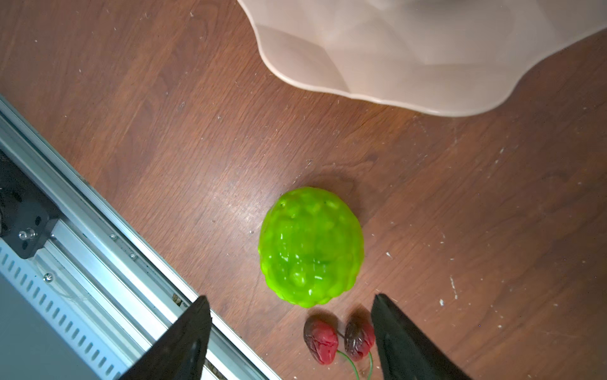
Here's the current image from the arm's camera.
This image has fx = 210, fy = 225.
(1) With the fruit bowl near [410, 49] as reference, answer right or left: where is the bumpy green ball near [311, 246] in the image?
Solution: left
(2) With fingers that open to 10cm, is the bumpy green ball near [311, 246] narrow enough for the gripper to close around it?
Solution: yes
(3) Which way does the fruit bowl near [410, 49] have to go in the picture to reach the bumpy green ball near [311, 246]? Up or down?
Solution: down
